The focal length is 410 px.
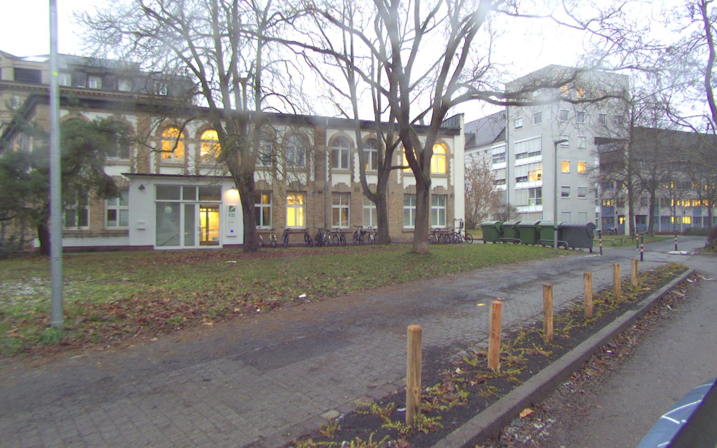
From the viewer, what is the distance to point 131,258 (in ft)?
48.2

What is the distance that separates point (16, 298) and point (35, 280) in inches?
119

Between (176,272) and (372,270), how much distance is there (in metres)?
5.27

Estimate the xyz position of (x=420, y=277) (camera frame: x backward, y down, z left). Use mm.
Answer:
(-9501, 1198, -1449)

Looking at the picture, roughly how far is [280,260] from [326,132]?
14043 mm

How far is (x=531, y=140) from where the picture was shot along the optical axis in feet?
173

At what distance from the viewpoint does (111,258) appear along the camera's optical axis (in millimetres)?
14527

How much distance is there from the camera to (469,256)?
1484 cm

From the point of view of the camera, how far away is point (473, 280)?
8.99m

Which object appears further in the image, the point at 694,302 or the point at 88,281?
the point at 88,281

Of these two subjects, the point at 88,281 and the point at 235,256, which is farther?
the point at 235,256

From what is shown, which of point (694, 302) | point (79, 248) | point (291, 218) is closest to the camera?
point (694, 302)

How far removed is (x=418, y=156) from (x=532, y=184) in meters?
44.3

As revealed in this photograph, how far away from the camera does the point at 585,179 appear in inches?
2005

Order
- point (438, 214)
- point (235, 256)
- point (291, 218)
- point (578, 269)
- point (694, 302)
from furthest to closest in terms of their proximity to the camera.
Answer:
1. point (291, 218)
2. point (438, 214)
3. point (235, 256)
4. point (578, 269)
5. point (694, 302)

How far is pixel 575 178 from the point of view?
165ft

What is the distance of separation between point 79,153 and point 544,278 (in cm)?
1599

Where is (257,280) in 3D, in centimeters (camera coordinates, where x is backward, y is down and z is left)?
(-863, 117, 215)

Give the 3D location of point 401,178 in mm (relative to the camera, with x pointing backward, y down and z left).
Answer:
(-27050, -2951, -2886)

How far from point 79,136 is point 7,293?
9.40 meters

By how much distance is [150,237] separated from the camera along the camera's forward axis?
20419 mm

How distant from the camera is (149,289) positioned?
7767 millimetres

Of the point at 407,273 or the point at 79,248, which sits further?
the point at 79,248
